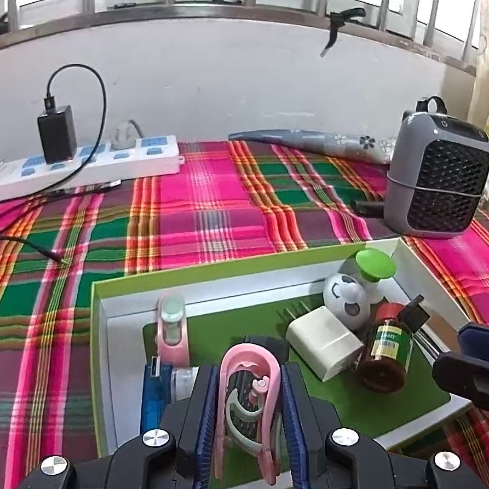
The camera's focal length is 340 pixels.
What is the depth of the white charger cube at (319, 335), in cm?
20.9
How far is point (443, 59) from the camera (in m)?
0.55
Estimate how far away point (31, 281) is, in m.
0.24
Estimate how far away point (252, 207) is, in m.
0.33
